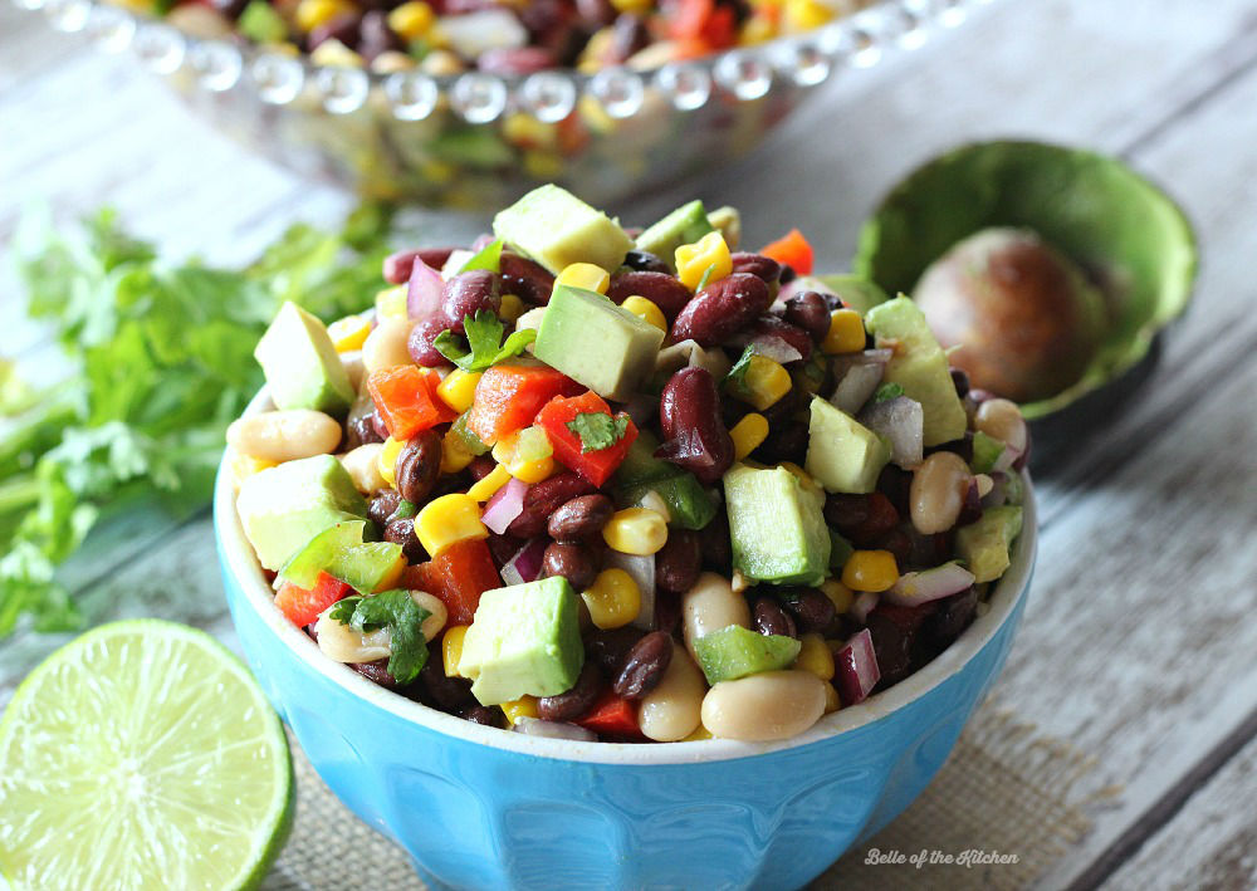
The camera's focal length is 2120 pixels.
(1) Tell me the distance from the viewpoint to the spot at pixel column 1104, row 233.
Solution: 49.1 centimetres
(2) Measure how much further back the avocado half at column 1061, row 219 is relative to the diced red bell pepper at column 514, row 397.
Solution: 18.8 centimetres
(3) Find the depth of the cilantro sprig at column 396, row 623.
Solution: 30.4 centimetres
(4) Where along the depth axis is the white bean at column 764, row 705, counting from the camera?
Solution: 29.7 centimetres
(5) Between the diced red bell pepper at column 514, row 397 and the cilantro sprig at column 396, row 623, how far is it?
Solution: 3.7 centimetres
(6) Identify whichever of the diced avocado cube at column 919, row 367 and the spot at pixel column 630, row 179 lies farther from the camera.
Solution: the spot at pixel column 630, row 179
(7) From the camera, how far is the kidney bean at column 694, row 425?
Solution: 30.7 centimetres
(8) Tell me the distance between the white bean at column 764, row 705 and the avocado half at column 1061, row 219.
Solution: 23.6 centimetres
